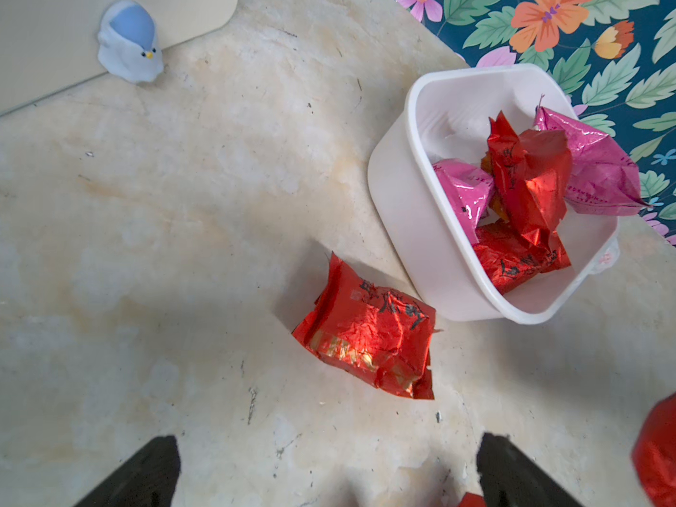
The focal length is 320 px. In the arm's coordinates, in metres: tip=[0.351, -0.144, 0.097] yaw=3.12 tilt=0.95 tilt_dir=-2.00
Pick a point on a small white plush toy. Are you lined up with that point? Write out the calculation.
Small white plush toy: pixel (127, 37)
Spot straight below the gripper: (256, 431)
Offset right in the picture ≈ -0.086 m
Offset up in the picture ≈ 0.160 m
Picture right, in the arm's axes = (cos(yaw), sin(yaw)) = (cos(3.12), sin(3.12)) = (-1.000, 0.022)
Picture up, in the arm's axes = (-sin(yaw), cos(yaw)) = (-0.022, -1.000)
Move = offset right × picture right + offset up × picture up = -0.086 × (-1.000, 0.022) + 0.160 × (-0.022, -1.000) = (0.082, -0.162) m
Goal = tip + move = (0.351, -0.144) + (0.082, -0.162) = (0.433, -0.306) m
Length of the move = √(0.082² + (-0.162)²) = 0.182 m
Lined up (within 0.02 m)? 0.182 ≥ 0.02, so no
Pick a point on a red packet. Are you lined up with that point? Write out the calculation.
Red packet: pixel (367, 329)
Spot straight below the gripper: (256, 431)
Offset right in the picture ≈ 0.047 m
Offset up in the picture ≈ 0.047 m
Picture right, in the arm's axes = (cos(yaw), sin(yaw)) = (cos(3.12), sin(3.12)) = (-1.000, 0.022)
Picture up, in the arm's axes = (-sin(yaw), cos(yaw)) = (-0.022, -1.000)
Move = offset right × picture right + offset up × picture up = 0.047 × (-1.000, 0.022) + 0.047 × (-0.022, -1.000) = (-0.048, -0.046) m
Goal = tip + move = (0.351, -0.144) + (-0.048, -0.046) = (0.303, -0.190) m
Length of the move = √((-0.048)² + (-0.046)²) = 0.066 m
Lined up (within 0.02 m)? 0.066 ≥ 0.02, so no
